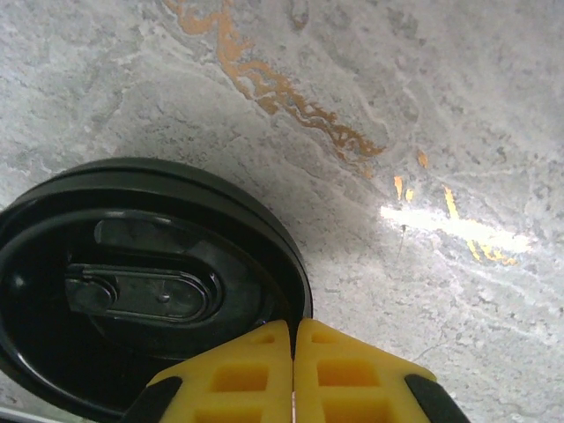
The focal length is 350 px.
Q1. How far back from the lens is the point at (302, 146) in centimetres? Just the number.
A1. 9

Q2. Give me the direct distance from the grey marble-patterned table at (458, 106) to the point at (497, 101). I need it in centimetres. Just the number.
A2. 1

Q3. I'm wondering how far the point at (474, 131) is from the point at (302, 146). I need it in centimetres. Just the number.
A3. 4

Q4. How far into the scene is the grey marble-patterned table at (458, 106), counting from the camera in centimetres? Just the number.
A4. 8

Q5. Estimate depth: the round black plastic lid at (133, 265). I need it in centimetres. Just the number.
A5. 10

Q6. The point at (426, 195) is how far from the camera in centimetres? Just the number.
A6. 10

